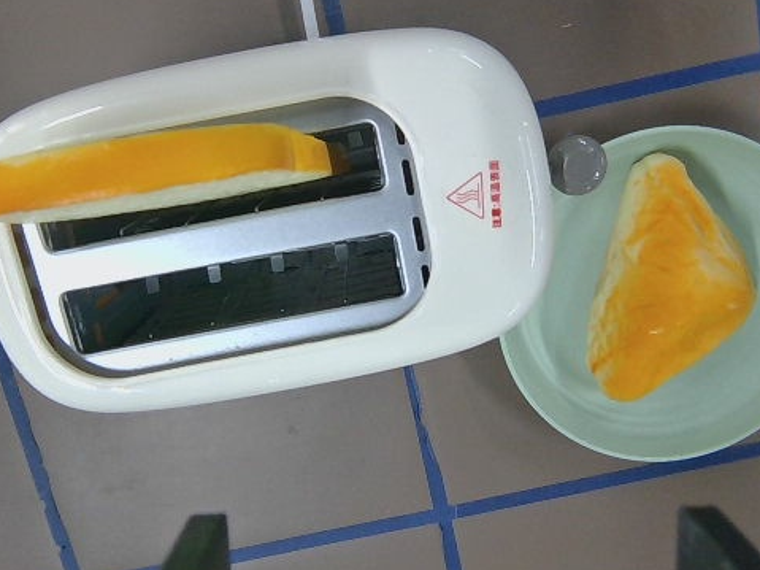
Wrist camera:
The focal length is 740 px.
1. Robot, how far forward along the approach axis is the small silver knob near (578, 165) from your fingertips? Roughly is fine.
146 mm
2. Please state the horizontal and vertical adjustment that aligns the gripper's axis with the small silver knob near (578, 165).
62 mm to the right / 79 mm up
